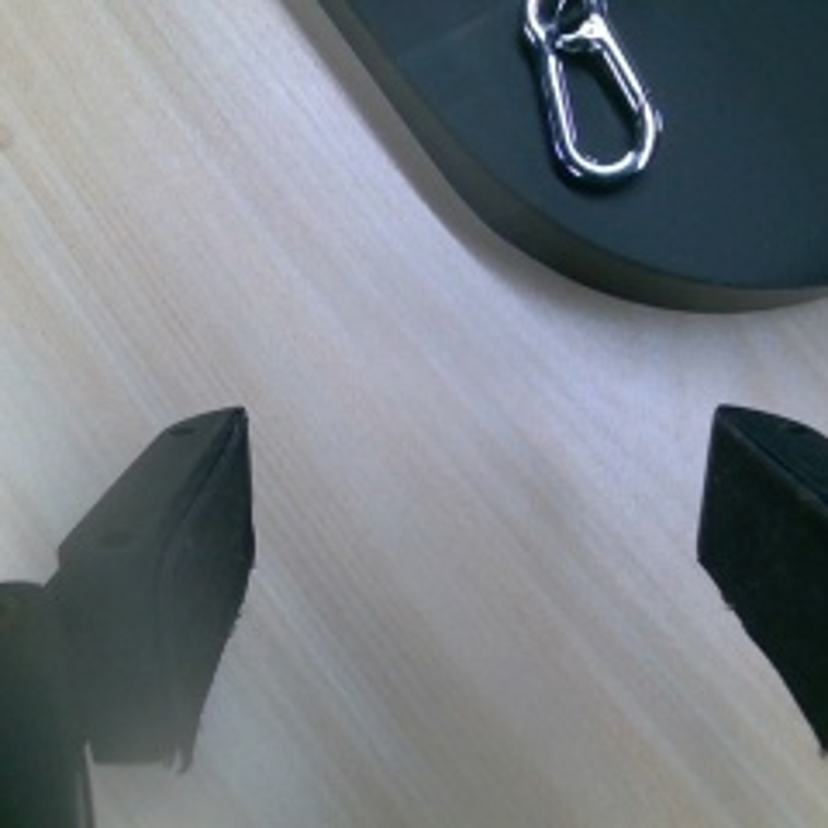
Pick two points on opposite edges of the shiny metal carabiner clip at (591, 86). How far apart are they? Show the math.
Physical size ≈ 2.1 cm
Edges: (544, 98), (635, 76)
Apparent size = √((635 - 544)² + (98 - 76)²) = 94 px
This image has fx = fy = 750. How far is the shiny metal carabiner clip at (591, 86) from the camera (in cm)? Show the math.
Depth = focal length × physical size / apparent size = 750 × 2.1 / 94 = 16.8 cm
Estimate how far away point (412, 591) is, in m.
0.17
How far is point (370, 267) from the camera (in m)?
0.17
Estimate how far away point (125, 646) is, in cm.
6.9
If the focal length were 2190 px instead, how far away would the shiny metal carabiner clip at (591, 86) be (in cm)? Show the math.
Depth = focal length × physical size / apparent size = 2190 × 2.1 / 94 = 48.9 cm
